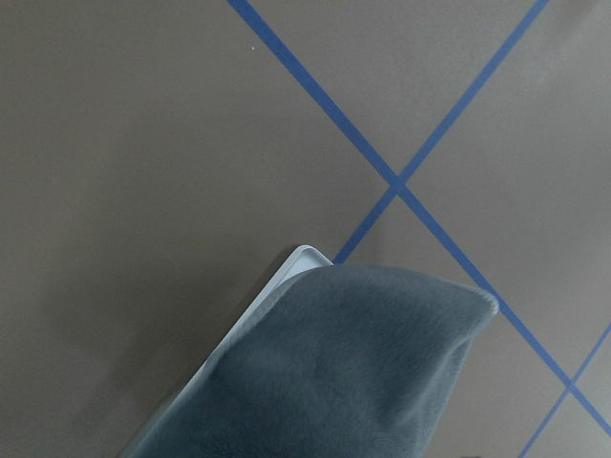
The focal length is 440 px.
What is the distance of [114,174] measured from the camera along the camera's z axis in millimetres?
275

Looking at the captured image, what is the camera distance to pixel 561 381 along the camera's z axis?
1.825 feet

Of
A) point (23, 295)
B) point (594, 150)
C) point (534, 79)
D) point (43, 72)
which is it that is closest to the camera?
point (43, 72)

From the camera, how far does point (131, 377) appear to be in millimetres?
312

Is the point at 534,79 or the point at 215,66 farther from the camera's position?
the point at 534,79

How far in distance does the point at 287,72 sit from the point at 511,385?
1.416 feet

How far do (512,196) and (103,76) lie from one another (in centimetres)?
37.0

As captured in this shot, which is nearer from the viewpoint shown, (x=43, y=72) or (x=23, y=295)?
(x=43, y=72)

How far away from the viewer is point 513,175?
0.43 m

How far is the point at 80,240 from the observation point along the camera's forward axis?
27.7cm

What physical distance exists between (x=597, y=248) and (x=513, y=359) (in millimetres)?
166

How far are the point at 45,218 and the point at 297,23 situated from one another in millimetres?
204

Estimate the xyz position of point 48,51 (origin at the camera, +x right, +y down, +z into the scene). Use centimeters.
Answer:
(-14.3, -10.0, 24.6)

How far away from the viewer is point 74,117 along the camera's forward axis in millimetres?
259

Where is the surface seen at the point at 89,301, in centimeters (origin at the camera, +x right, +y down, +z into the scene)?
(-14.0, 4.6, 28.8)

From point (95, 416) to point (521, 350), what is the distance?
437 millimetres

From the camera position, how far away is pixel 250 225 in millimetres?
323

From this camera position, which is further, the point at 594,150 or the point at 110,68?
the point at 594,150

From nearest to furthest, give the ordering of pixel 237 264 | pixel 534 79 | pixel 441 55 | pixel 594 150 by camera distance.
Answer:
pixel 237 264, pixel 441 55, pixel 534 79, pixel 594 150

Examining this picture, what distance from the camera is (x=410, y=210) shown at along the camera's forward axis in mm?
384

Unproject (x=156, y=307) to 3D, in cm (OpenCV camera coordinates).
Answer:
(-10.4, 5.3, 30.8)

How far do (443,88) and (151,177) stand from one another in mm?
243

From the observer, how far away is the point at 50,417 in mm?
294
